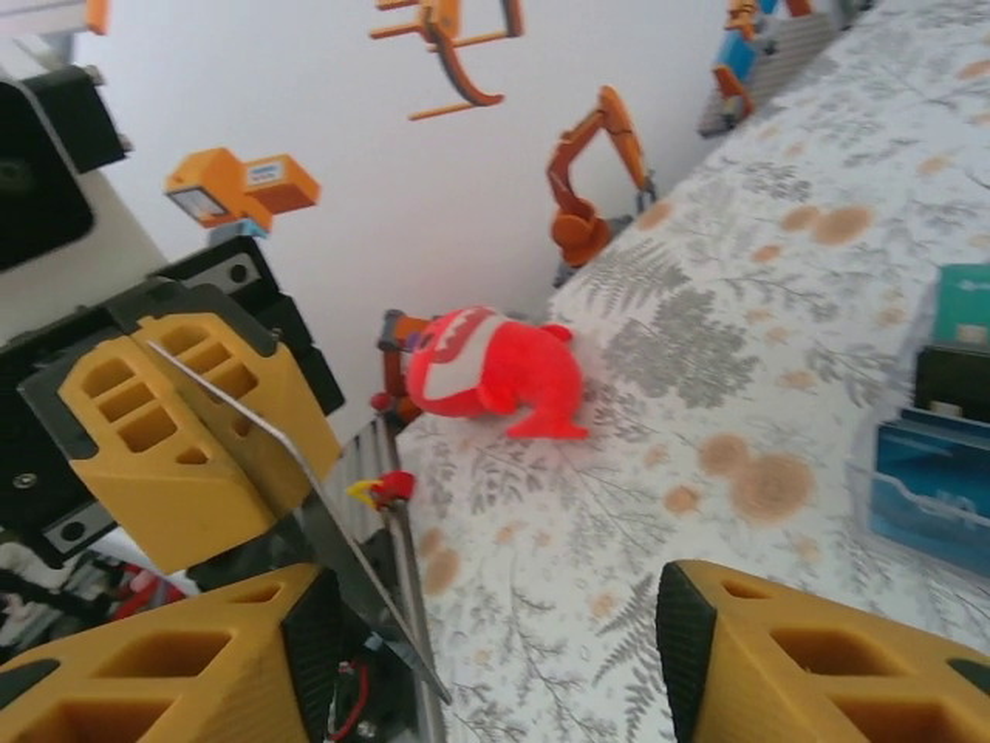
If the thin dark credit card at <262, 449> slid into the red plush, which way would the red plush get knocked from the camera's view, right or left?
right
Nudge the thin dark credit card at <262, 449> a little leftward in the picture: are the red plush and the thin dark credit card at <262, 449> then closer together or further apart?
further apart
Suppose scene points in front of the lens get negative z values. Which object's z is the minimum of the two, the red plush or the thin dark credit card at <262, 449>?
the red plush
